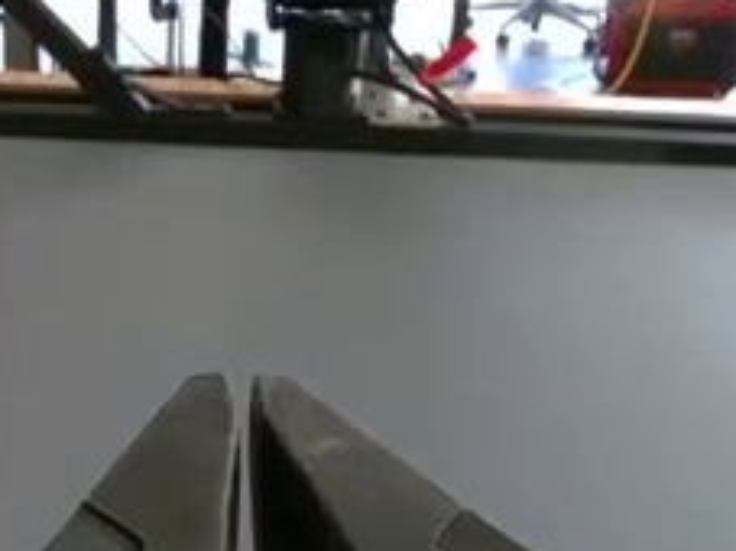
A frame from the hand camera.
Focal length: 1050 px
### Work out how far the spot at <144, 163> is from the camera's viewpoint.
About 0.646 metres.

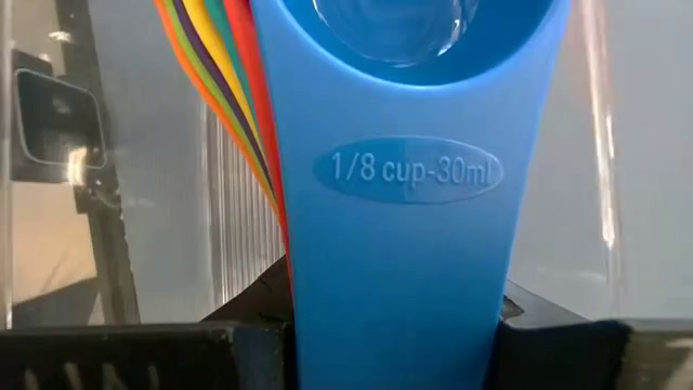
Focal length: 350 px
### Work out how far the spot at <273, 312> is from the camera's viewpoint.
About 0.063 metres.

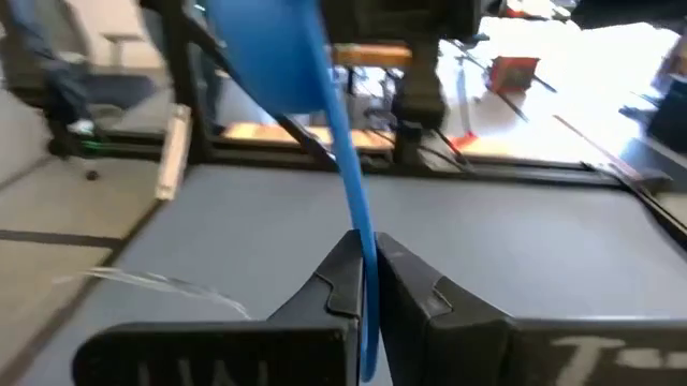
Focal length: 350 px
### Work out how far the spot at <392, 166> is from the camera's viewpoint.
About 0.606 metres.

